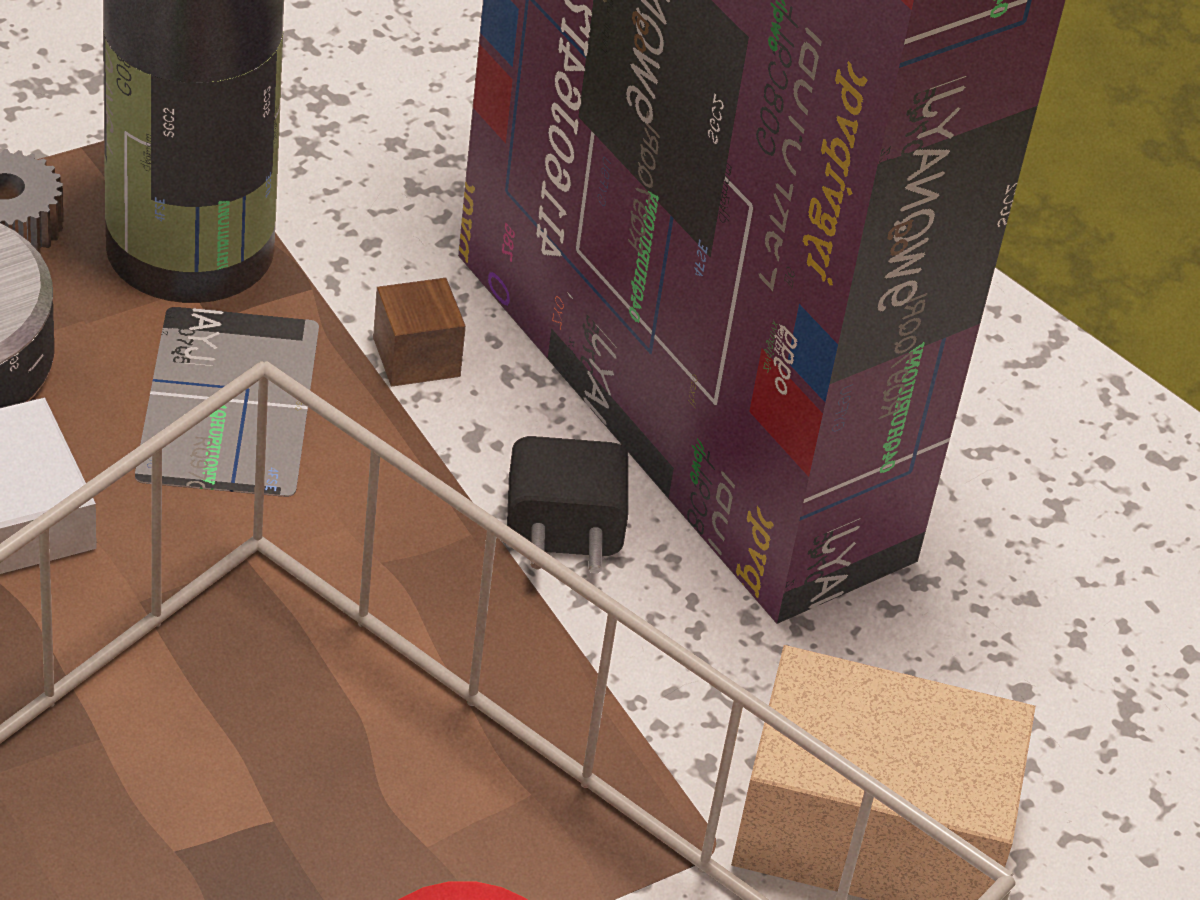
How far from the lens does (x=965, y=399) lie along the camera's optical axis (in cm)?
110.6

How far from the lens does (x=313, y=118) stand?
3.861ft

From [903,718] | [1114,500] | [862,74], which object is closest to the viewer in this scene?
[862,74]

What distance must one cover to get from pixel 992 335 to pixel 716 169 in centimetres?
21.1

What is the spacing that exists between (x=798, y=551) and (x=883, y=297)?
0.352ft

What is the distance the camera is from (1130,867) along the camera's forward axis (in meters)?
0.966

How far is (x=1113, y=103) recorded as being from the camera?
2372 millimetres

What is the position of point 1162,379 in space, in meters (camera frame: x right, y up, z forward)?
(0.392, 0.049, 2.161)

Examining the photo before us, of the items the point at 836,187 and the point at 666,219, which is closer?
the point at 836,187

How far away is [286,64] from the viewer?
1.198 metres

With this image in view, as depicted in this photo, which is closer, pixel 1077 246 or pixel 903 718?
pixel 903 718

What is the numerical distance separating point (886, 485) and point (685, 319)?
3.31 inches

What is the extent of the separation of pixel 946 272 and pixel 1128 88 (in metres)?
1.498

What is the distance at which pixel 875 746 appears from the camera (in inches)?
36.71

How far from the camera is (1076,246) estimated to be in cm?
225.0

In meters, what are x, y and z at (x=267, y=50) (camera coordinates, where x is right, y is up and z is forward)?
(-0.111, 0.133, 1.037)

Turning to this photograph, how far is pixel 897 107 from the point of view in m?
0.867
